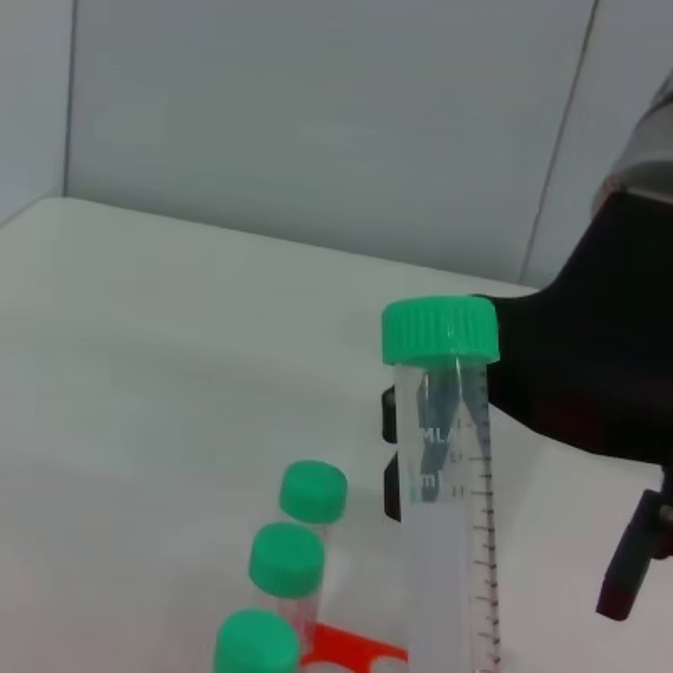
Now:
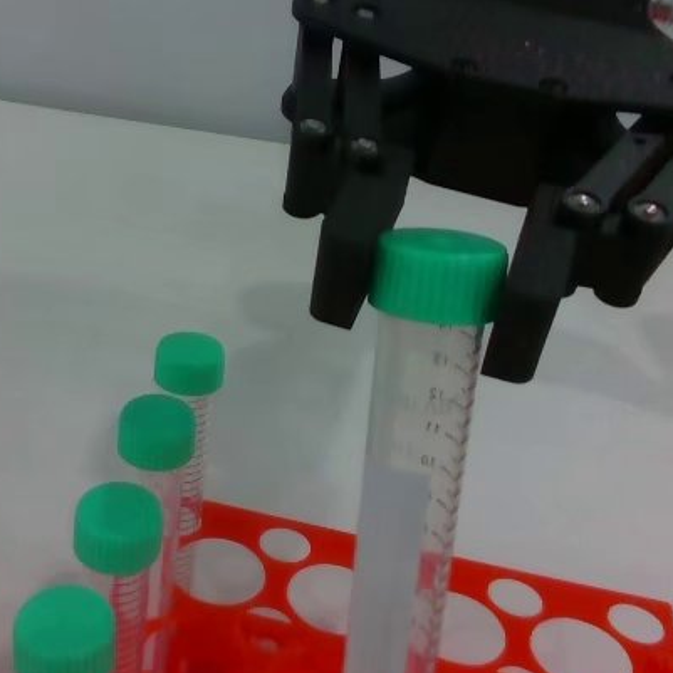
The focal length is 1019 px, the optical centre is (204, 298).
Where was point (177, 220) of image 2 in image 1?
[276, 329]
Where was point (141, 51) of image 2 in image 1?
[246, 162]
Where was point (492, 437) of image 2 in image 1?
[590, 570]
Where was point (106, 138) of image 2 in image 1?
[209, 244]
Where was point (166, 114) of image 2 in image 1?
[266, 223]
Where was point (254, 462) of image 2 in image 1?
[354, 581]
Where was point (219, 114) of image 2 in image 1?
[316, 225]
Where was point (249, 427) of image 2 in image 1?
[348, 544]
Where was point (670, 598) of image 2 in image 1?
out of view
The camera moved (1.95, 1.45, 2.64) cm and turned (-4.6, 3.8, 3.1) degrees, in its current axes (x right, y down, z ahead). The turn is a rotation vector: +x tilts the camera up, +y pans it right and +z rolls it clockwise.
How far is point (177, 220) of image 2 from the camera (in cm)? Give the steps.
In image 1: (276, 329)
Lens distortion: small
Corrected for the turn = (276, 329) rotated by (4.6, -3.8, -3.1) degrees = (208, 245)
Disparity in x = 208 - 177 = 31 px
Pixels from centre = 208 - 204 = 4 px
Depth = (focal length × move right - pixels from centre × move ahead) / disparity = (1019 × 1.95 - 4 × 2.64) / 31 = (1987.05 - 10.56) / 31 = 1976.49 / 31 = 63.8 cm
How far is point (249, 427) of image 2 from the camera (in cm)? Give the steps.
In image 1: (348, 544)
Lens distortion: small
Corrected for the turn = (348, 544) rotated by (4.6, -3.8, -3.1) degrees = (288, 451)
Disparity in x = 288 - 249 = 39 px
Pixels from centre = 288 - 204 = 84 px
Depth = (focal length × move right - pixels from centre × move ahead) / disparity = (1019 × 1.95 - 84 × 2.64) / 39 = (1987.05 - 221.76) / 39 = 1765.29 / 39 = 45.3 cm
